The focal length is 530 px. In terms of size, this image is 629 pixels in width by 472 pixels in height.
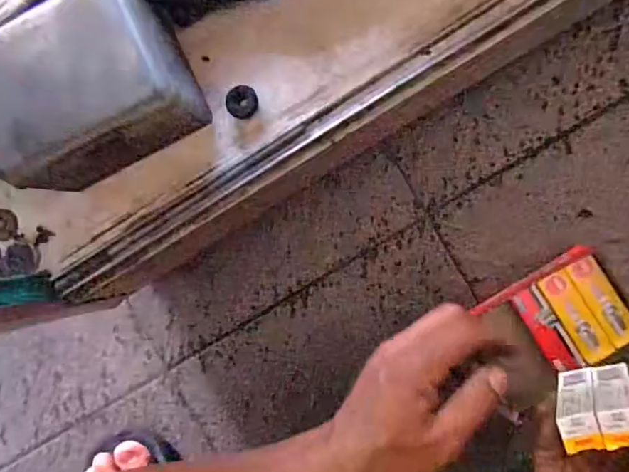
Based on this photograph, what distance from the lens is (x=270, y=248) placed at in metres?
0.510

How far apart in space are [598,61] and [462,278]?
21.8 cm

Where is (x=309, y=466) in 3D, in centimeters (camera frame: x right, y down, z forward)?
(-0.2, 13.9, 31.4)

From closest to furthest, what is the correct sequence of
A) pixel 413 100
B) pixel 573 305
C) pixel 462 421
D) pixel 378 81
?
pixel 462 421, pixel 378 81, pixel 573 305, pixel 413 100

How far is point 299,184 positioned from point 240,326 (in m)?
0.151

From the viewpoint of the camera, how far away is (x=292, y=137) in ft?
1.147

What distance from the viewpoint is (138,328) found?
545mm

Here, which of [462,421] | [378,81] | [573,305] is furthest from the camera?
[573,305]

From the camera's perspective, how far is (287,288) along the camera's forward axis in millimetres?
511

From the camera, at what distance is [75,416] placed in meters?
0.565

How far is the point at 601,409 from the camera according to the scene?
27.8cm

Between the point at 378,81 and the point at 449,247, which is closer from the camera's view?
the point at 378,81

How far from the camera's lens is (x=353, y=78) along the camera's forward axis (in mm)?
344

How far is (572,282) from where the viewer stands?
0.417 meters

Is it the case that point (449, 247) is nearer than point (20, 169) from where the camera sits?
No

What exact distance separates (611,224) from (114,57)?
0.397m

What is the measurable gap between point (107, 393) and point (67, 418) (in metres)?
0.057

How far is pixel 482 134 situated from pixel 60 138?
1.066 feet

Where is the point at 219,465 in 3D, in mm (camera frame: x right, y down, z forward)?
(-53, 133, 305)

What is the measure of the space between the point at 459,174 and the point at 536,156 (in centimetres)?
6.9

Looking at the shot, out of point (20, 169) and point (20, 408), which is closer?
point (20, 169)

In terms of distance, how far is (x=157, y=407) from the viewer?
54.4 centimetres

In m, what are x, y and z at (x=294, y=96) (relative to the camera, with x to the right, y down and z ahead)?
(-0.012, -0.090, 0.349)
